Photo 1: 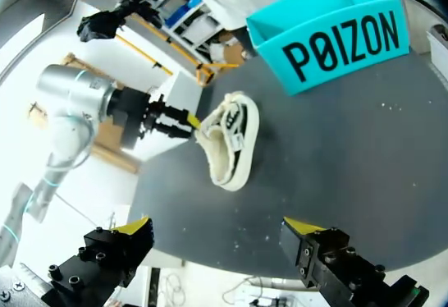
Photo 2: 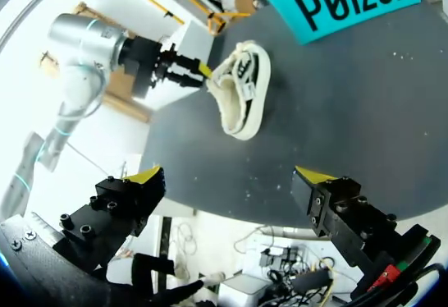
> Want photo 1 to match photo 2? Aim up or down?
down
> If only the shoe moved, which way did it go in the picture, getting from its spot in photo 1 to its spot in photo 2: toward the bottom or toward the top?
toward the top
